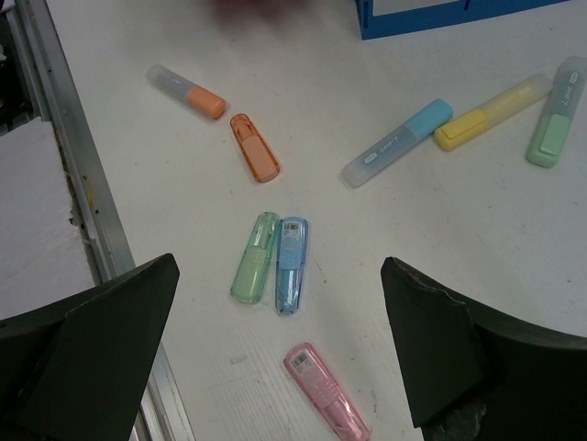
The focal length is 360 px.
In the approach direction, what's the distance between the fingertips and the orange highlighter located at (261, 161) (m)?
Around 0.189 metres.
Ignoring left-right and up-down, how far ahead of the fingers along the approach axis is the pale blue highlighter located at (420, 126) (m)?
Around 0.202 metres.
which way to nudge the arm for the green highlighter located at (248, 285), left or right
Left.
Is the pink highlighter located at (303, 362) located on the left relative to the gripper in this image?
No.
Which way, and how far, should the hand shift sideways to be centered on the orange highlighter located at (261, 161) (m)?
Left: 0.026 metres.
Estimate the distance from the camera to the pink highlighter located at (303, 362). Answer in m.
Around 0.282 metres.
So is the pale blue highlighter located at (420, 126) left of the fingers, or right of them?
Right.
